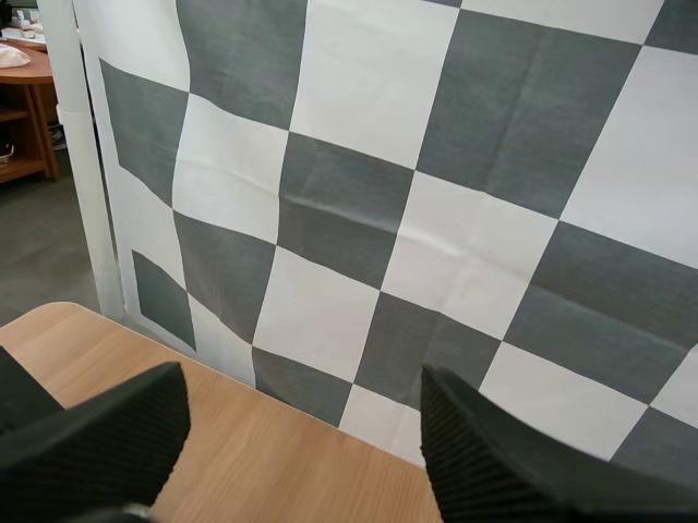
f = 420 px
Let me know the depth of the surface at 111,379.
Around 58.6 centimetres.

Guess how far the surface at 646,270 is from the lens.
Around 38.2 centimetres.

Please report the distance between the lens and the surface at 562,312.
Around 43.5 centimetres.

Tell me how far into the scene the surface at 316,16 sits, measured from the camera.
Around 42.7 centimetres.

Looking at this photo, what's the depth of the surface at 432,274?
Around 48.7 centimetres.

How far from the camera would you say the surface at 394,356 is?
Around 55.7 centimetres.

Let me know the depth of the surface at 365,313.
Around 54.7 centimetres.

